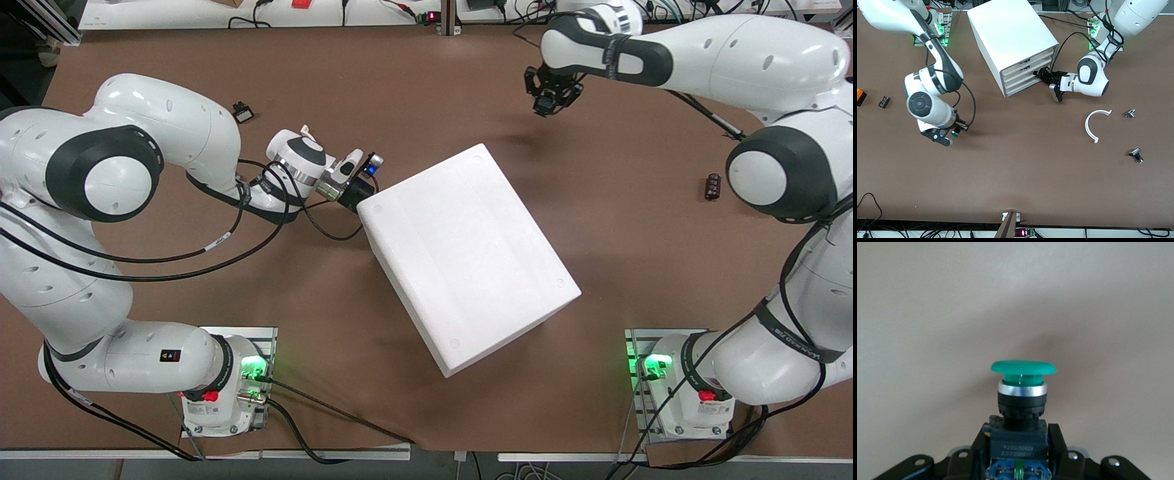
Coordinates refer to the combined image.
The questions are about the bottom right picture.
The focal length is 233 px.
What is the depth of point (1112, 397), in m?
0.30
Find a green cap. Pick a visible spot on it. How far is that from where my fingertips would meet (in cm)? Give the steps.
Where the fingertips would meet: pixel (1023, 437), depth ≈ 16.4 cm
Green cap: pixel (1022, 367), depth ≈ 13.4 cm
Forward = object depth - fingertip depth = 13.4 - 16.4 = -3.0 cm
Right of the fingertips ≈ 0.2 cm
Down from the fingertips ≈ -5.1 cm
Distance = √(forward² + right² + down²) = √((-3.0)² + 0.2² + (-5.1)²) = 5.9 cm
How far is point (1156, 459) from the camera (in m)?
0.32
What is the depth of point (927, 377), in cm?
28.7
